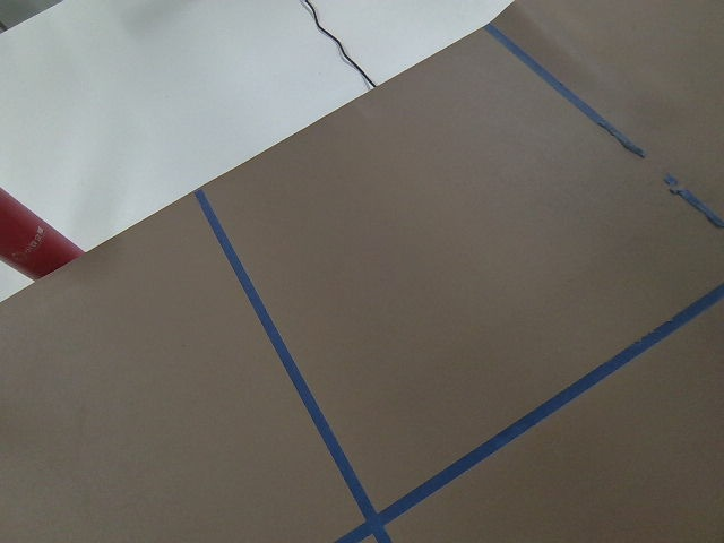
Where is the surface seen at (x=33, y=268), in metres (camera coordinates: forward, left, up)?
(0.609, 0.382, 0.007)

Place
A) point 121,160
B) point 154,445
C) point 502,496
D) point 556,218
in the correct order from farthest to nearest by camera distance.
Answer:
point 121,160
point 556,218
point 154,445
point 502,496

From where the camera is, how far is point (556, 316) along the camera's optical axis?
467 mm

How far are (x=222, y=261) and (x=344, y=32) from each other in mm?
478

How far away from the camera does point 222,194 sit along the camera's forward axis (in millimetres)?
593

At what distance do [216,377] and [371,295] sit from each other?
0.165 meters

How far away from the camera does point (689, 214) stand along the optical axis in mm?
489

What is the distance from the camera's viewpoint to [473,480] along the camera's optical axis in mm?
419

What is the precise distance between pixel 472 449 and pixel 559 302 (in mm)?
153

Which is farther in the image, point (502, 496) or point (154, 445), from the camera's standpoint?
point (154, 445)

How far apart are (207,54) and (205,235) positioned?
1.443 ft

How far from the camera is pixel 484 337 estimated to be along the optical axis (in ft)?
1.539

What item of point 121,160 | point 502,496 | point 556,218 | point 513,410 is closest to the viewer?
point 502,496

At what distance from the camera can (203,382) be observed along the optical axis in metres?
0.495

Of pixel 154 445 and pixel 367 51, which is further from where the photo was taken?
pixel 367 51

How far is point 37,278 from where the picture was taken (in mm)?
623

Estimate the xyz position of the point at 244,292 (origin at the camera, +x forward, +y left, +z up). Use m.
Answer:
(0.532, 0.119, -0.018)

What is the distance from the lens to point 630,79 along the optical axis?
0.568 m

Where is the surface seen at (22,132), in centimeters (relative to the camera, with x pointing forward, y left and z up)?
(85.4, 55.5, 23.1)

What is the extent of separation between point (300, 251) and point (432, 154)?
17.8cm

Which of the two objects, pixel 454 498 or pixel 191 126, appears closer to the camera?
pixel 454 498

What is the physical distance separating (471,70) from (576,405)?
39.3cm

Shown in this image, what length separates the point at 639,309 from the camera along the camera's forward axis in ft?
1.501
